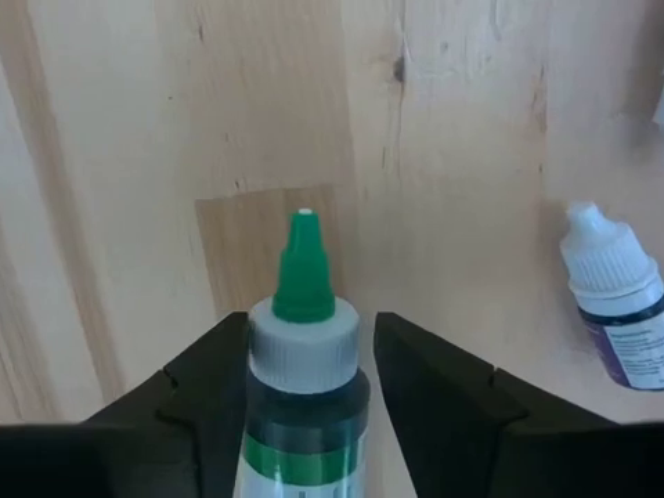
- If this photo were mirrored horizontally, would the white ribbed cap at (610, 267) appear to the right or left of the green-tipped bottle at (306, 382)?
A. left
B. right
- A
- To move the green-tipped bottle at (306, 382) onto the spot of the white ribbed cap at (610, 267) by the shortest path, which way does it go in the image, left or right?
A. right
B. left
- A
- If the photo is cropped starting at the upper edge, would the white ribbed cap at (610, 267) be removed before the green-tipped bottle at (306, 382)?
A. yes
B. no
- A
